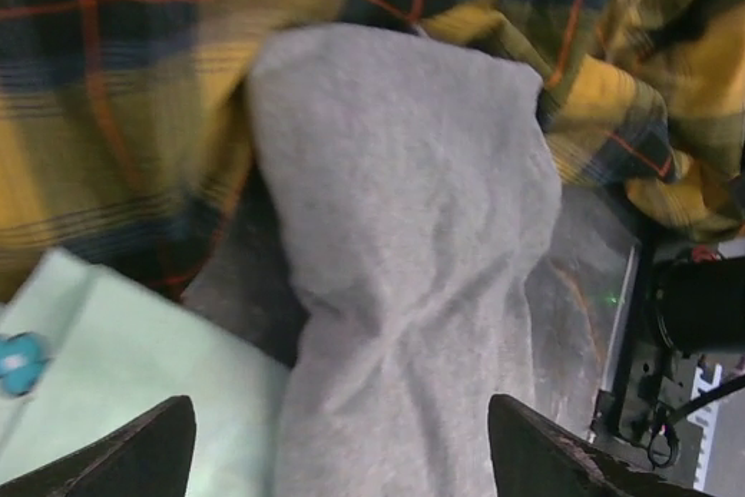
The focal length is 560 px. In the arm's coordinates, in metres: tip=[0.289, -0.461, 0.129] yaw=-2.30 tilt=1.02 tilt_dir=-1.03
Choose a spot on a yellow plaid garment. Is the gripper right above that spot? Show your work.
Yellow plaid garment: at (85, 129)
Where the gripper would land: (244, 395)
Gap right in the picture: about -0.062 m
Gap up in the picture: about 0.095 m
Picture right, in the arm's axes = (cos(yaw), sin(yaw)) = (cos(-2.30), sin(-2.30)) = (-0.666, -0.746)
Picture up, in the arm's axes = (-sin(yaw), cos(yaw)) = (0.746, -0.666)
Move = gap right * picture right + gap up * picture up = -0.062 * (-0.666, -0.746) + 0.095 * (0.746, -0.666) = (0.112, -0.017) m
Goal = tip + move = (0.289, -0.461) + (0.112, -0.017) = (0.401, -0.478) m
Length of the move = sqrt(0.112^2 + (-0.017)^2) = 0.113 m
Lined up (within 0.02 m)? 0.113 >= 0.02, so no
